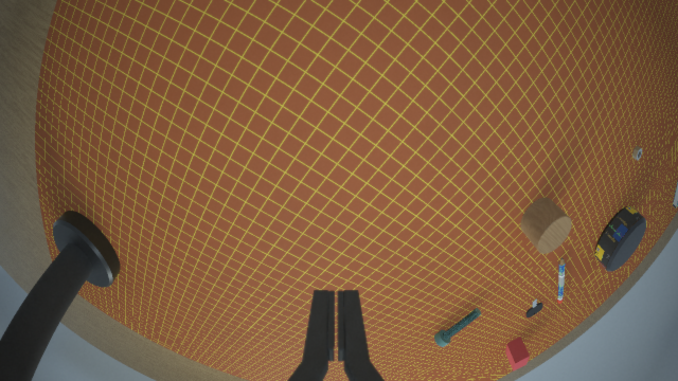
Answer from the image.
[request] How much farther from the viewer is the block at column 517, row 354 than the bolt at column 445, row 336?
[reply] 4.3 centimetres
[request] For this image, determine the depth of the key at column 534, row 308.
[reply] 26.3 centimetres
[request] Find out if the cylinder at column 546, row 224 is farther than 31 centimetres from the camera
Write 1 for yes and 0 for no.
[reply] 0
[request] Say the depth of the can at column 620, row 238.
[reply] 17.6 centimetres
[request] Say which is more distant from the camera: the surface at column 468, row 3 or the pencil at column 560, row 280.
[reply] the pencil at column 560, row 280
